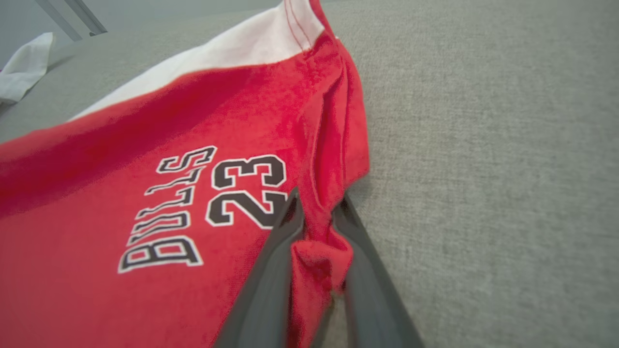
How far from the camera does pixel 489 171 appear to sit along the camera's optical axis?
0.093 meters

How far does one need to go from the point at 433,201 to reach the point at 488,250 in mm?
24

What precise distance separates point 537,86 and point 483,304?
110 mm

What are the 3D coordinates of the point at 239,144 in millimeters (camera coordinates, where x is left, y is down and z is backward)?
(34, -14, -116)

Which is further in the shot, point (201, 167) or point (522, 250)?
point (201, 167)

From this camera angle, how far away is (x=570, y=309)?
0.066 meters

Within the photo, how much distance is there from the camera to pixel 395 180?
9.9 centimetres

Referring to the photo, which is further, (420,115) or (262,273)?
(420,115)

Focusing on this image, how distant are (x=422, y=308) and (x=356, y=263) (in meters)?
0.030

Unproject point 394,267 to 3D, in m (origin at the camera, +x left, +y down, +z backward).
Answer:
(-0.029, 0.032, -0.082)

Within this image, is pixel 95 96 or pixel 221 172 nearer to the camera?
pixel 221 172

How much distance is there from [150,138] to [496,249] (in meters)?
0.156

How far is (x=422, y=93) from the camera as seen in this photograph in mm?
124

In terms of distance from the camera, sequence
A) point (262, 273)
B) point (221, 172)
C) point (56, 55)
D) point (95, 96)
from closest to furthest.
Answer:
point (262, 273)
point (221, 172)
point (95, 96)
point (56, 55)

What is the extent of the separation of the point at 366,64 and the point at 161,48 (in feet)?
0.687

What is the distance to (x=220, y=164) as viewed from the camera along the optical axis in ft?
0.358

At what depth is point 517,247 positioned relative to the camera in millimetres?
78

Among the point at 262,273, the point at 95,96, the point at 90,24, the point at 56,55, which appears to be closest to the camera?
the point at 262,273

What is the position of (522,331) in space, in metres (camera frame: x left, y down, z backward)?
(-0.062, 0.046, -0.066)

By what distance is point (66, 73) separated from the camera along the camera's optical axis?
256 mm

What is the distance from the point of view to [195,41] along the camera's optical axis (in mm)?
222

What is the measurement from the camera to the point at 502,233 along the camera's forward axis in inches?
3.18
